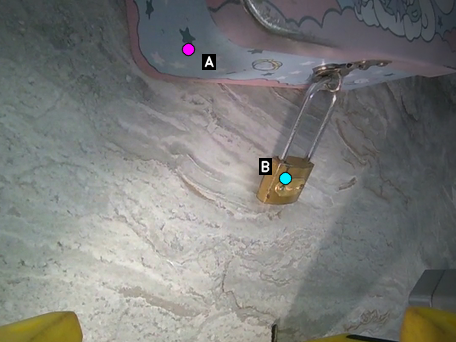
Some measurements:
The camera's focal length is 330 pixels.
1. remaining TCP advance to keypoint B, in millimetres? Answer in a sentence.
The approach depth from the fingertips to keypoint B is about 101 mm.
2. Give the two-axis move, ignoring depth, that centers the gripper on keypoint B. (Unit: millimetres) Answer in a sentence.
To point right at keypoint B, I need to shift 28 mm right and 3 mm up.
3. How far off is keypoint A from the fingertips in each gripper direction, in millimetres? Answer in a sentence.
Your fingertips get to keypoint A if you move the hand 17 mm left, 69 mm up and 63 mm forward.
